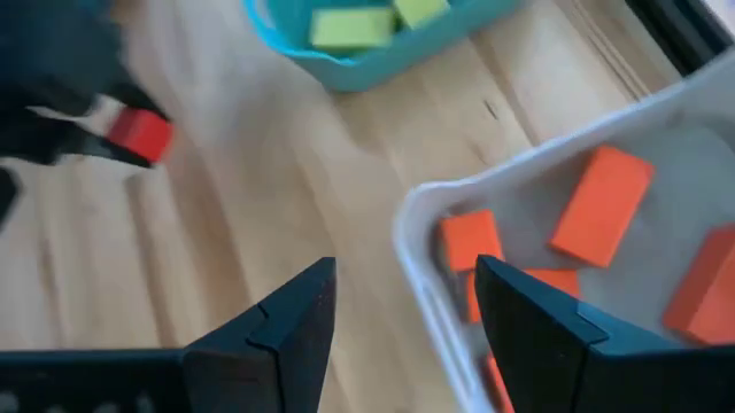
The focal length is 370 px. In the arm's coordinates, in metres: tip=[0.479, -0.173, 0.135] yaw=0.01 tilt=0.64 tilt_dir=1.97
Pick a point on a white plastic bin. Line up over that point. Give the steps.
White plastic bin: at (695, 103)
Where the gripper would land: (450, 284)
Error right in the image ≈ 0.138 m
Error up in the image ≈ 0.094 m
Image right, in the arm's axes = (cos(yaw), sin(yaw)) = (cos(0.01), sin(0.01)) = (1.000, 0.010)
Image up, in the arm's axes = (-sin(yaw), cos(yaw)) = (-0.010, 1.000)
Move = error right * image right + error up * image up = 0.138 * (1.000, 0.010) + 0.094 * (-0.010, 1.000) = (0.137, 0.095) m
Target = tip + move = (0.479, -0.173) + (0.137, 0.095) = (0.616, -0.078) m
Distance to move = sqrt(0.137^2 + 0.095^2) = 0.167 m
Lined up before moving (within 0.02 m)? 0.167 >= 0.02, so no
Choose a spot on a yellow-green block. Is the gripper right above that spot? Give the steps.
Yellow-green block: at (356, 28)
Where the gripper would land: (450, 284)
Error right in the image ≈ -0.056 m
Error up in the image ≈ 0.182 m
Image right, in the arm's axes = (cos(yaw), sin(yaw)) = (cos(0.01), sin(0.01)) = (1.000, 0.010)
Image up, in the arm's axes = (-sin(yaw), cos(yaw)) = (-0.010, 1.000)
Move = error right * image right + error up * image up = -0.056 * (1.000, 0.010) + 0.182 * (-0.010, 1.000) = (-0.058, 0.181) m
Target = tip + move = (0.479, -0.173) + (-0.058, 0.181) = (0.421, 0.008) m
Distance to move = sqrt((-0.058)^2 + 0.181^2) = 0.190 m
Lined up (within 0.02 m)? 0.190 >= 0.02, so no
